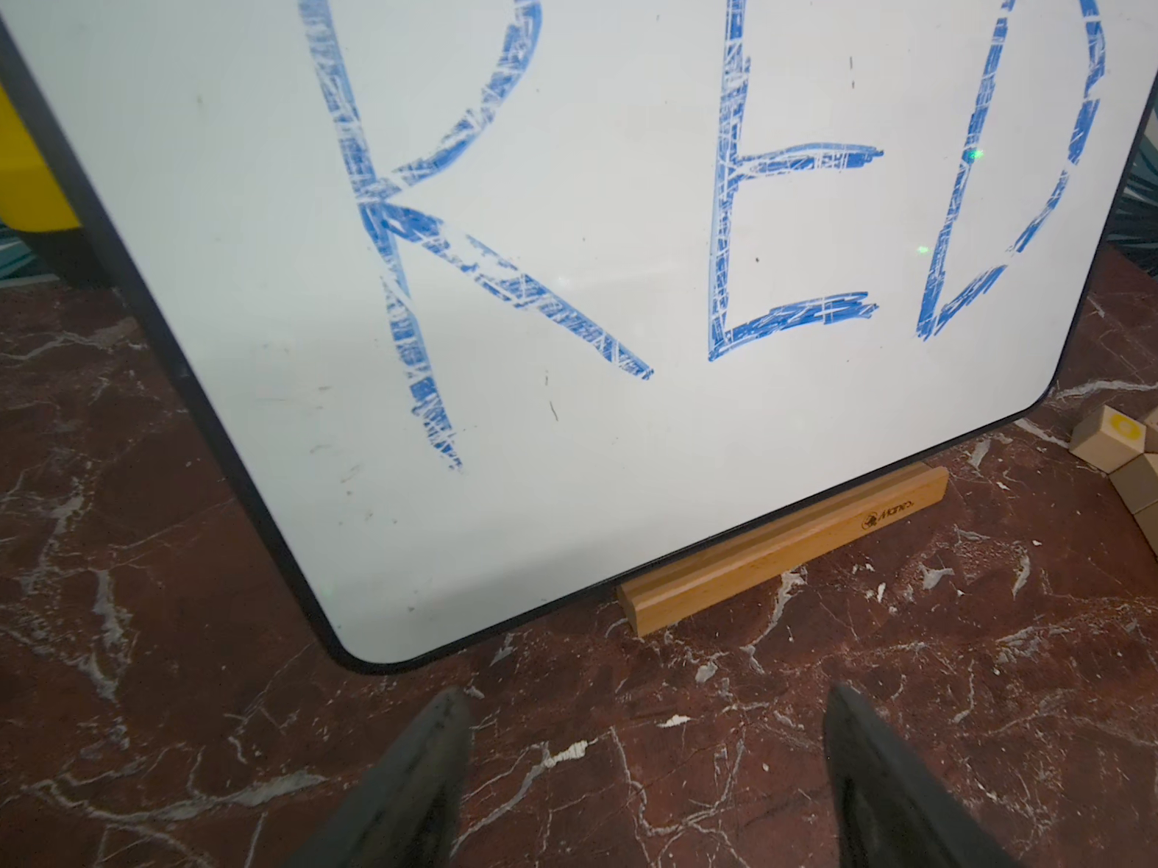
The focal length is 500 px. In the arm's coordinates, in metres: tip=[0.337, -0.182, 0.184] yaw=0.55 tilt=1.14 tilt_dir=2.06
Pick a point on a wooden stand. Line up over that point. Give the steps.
Wooden stand: at (705, 578)
Spot straight below the gripper: (593, 782)
Offset right in the picture: about 0.043 m
Offset up in the picture: about 0.069 m
Picture right, in the arm's axes = (cos(yaw), sin(yaw)) = (cos(0.55), sin(0.55)) = (0.853, 0.523)
Picture up, in the arm's axes = (-sin(yaw), cos(yaw)) = (-0.523, 0.853)
Move = offset right * picture right + offset up * picture up = 0.043 * (0.853, 0.523) + 0.069 * (-0.523, 0.853) = (0.001, 0.081) m
Target = tip + move = (0.337, -0.182) + (0.001, 0.081) = (0.338, -0.101) m
Length of the move = sqrt(0.001^2 + 0.081^2) = 0.081 m
Lined up before moving (within 0.02 m)? 0.081 >= 0.02, so no
